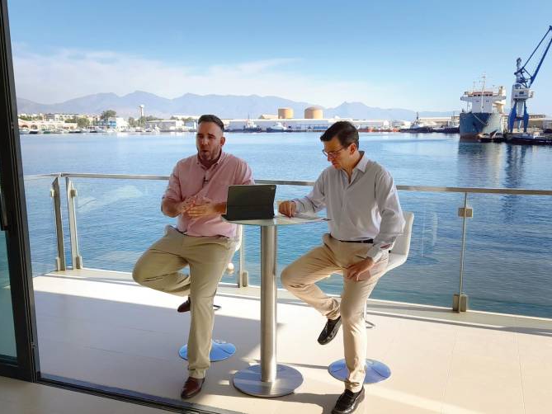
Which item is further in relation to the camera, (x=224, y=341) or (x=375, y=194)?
(x=224, y=341)

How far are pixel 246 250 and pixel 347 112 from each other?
42707 millimetres

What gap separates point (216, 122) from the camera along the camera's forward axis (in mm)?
2621

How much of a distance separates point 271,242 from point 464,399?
1190 mm

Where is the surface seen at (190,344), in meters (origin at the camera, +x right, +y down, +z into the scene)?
(-0.43, 0.69, 2.31)

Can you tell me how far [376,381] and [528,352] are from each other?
1.03 m

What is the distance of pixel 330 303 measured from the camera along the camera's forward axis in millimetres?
2541

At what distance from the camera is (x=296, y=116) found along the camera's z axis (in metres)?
38.0

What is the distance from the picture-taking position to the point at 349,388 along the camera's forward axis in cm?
213

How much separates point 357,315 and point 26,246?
5.33 ft

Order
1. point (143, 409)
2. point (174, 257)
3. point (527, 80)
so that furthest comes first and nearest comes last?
point (527, 80)
point (174, 257)
point (143, 409)

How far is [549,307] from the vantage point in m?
3.31

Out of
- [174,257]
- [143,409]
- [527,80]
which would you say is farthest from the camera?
[527,80]

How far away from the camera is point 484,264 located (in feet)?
11.5

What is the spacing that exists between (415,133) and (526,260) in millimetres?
39721

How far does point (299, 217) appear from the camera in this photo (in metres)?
2.30

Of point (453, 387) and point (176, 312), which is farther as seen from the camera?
point (176, 312)

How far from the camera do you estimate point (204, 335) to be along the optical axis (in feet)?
7.61

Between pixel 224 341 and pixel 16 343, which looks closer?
pixel 16 343

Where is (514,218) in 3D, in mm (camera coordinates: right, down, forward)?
(1817, 85, 3496)

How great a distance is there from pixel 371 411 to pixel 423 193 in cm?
180

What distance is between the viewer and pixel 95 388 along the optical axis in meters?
2.30

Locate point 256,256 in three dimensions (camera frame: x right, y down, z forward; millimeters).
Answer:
(-169, 418, 3912)
